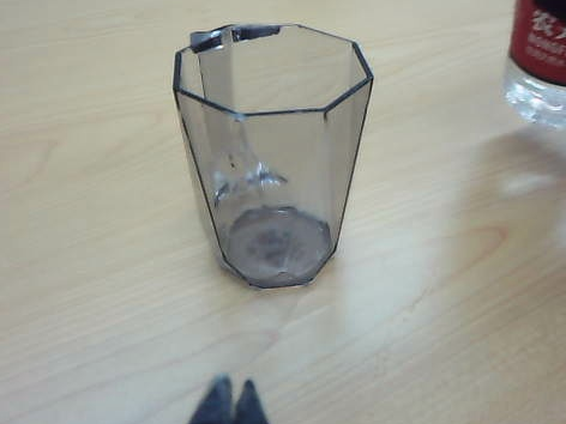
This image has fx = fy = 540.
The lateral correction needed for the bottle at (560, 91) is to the right.
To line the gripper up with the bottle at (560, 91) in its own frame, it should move 16 cm to the right and 2 cm down.
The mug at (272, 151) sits 20 cm from the camera.
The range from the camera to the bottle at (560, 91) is 30 cm.
